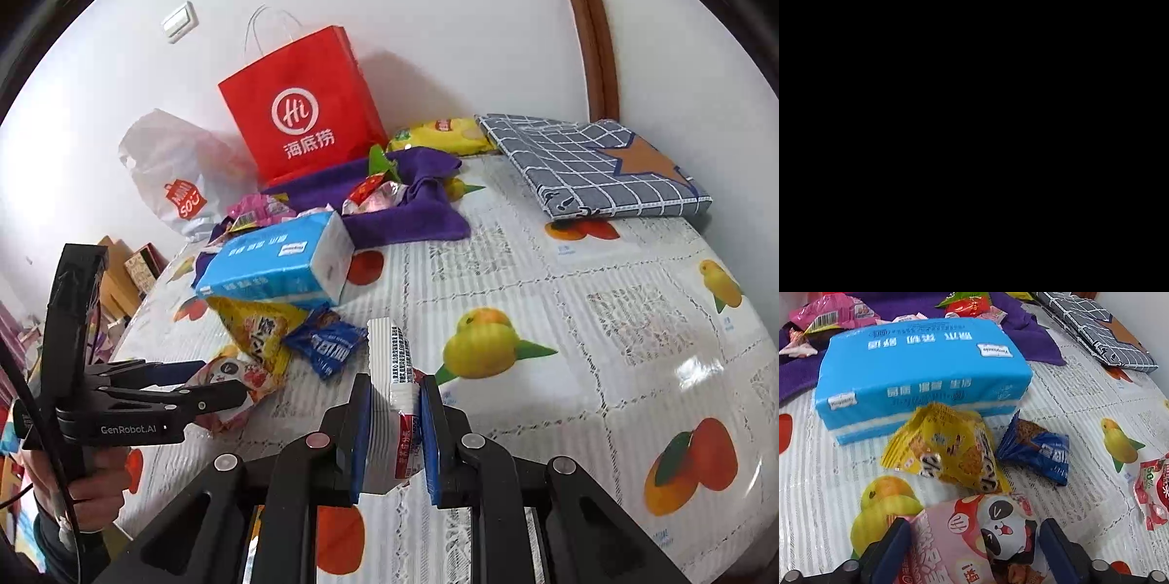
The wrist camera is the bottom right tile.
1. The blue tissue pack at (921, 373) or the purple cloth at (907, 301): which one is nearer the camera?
the blue tissue pack
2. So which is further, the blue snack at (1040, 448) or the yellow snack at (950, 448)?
the blue snack
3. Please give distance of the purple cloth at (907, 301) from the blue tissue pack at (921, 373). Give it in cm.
27.5 cm
